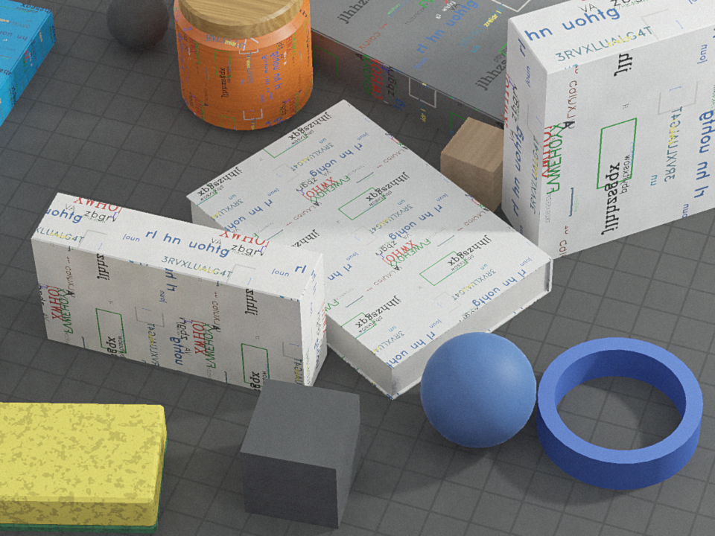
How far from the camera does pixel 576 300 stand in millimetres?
1484

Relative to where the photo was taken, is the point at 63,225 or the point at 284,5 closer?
the point at 63,225

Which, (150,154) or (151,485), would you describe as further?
(150,154)

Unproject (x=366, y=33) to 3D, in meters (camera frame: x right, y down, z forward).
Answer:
(0.006, -0.155, 1.606)

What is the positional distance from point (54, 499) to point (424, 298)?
256mm

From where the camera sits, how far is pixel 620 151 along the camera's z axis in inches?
57.53

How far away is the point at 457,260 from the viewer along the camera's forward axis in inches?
57.83

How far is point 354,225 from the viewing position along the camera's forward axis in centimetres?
149.0

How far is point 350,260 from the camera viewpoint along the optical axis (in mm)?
1470

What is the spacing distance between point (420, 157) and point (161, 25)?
0.665 feet

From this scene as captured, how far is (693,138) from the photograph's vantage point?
4.855 ft

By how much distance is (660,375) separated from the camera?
142.5cm

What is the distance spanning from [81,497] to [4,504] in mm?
44

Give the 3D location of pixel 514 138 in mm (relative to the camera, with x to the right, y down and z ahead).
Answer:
(95, -79, 1475)

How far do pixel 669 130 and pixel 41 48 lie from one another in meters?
0.44

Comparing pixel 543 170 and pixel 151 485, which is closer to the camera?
pixel 151 485

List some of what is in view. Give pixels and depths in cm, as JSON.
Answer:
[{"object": "ball", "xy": [478, 389], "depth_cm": 136.0}]

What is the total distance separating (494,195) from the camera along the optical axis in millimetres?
1526
